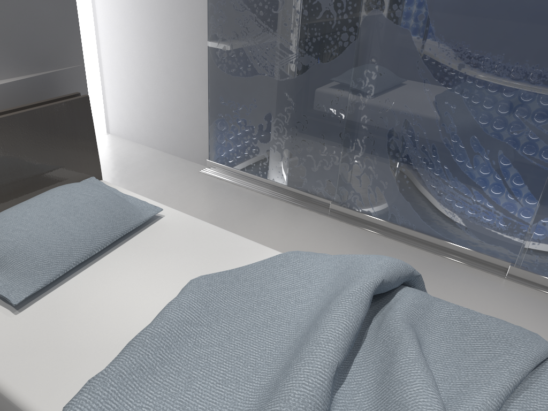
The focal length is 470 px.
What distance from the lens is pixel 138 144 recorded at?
12.6ft

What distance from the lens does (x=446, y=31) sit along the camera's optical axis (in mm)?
2262

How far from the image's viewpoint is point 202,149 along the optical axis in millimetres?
3482

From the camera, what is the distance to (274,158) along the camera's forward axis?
3133 millimetres

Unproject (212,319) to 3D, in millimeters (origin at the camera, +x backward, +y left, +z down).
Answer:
(-1456, 188, 349)

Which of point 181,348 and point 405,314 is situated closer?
point 181,348

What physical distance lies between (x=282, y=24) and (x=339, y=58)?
40 centimetres

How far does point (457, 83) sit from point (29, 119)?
1.96 meters

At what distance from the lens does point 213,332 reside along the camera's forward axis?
142 cm

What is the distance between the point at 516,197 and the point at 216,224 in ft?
5.34

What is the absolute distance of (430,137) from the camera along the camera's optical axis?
2497 millimetres

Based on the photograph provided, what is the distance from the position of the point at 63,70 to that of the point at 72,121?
0.98 feet

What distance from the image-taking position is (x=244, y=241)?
1.91 m

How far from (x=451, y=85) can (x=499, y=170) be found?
0.49m

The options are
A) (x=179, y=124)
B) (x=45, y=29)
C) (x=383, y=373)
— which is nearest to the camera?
(x=383, y=373)

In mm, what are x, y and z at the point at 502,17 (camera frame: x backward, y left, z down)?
(-2119, -1019, -837)

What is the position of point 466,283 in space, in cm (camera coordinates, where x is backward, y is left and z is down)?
(-246, -100, 41)

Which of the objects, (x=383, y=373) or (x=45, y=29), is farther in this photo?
(x=45, y=29)

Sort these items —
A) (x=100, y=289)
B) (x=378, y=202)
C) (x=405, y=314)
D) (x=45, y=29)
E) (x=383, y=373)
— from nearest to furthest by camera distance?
1. (x=383, y=373)
2. (x=405, y=314)
3. (x=100, y=289)
4. (x=45, y=29)
5. (x=378, y=202)

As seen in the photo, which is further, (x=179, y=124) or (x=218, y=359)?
(x=179, y=124)

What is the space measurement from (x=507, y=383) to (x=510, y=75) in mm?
1513

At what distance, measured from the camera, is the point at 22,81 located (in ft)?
6.79

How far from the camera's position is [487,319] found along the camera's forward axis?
148cm
